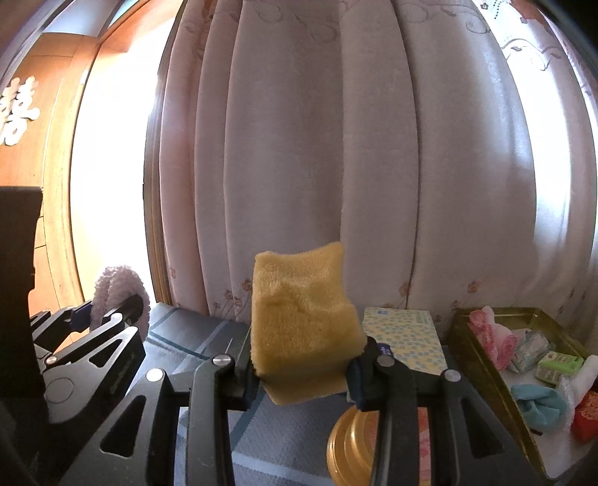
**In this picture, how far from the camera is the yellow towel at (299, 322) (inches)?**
3.1 inches

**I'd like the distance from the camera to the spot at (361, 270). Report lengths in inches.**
10.6 inches

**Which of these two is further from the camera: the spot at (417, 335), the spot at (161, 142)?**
The spot at (161, 142)

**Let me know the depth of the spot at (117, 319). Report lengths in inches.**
4.1 inches

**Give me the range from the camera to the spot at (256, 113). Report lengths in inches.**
8.5 inches

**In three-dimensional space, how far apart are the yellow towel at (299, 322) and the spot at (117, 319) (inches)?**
4.6 inches

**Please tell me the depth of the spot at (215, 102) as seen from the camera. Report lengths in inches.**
8.7 inches

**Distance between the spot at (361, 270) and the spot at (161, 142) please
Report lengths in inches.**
12.7 inches

